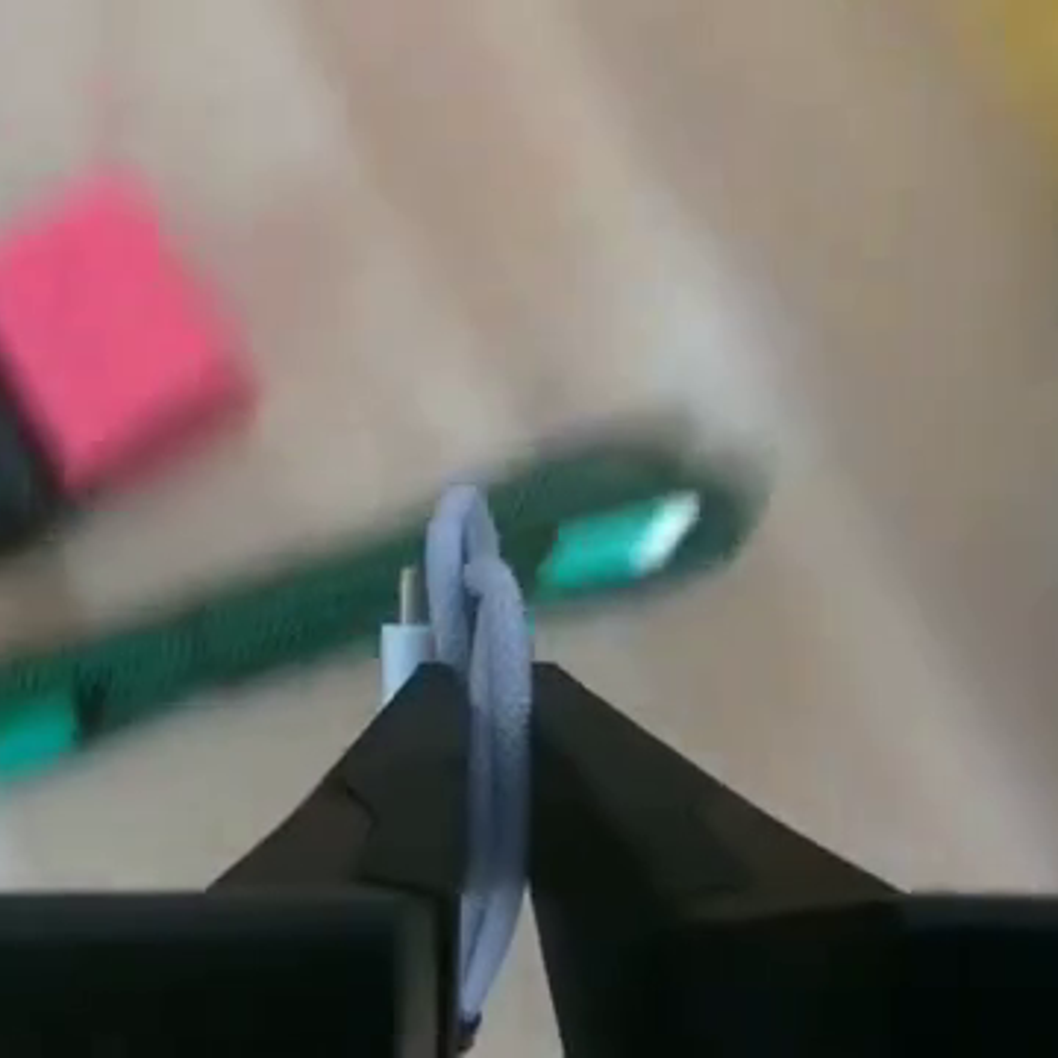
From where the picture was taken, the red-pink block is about 5.8 in away.
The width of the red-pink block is 1.3 in.
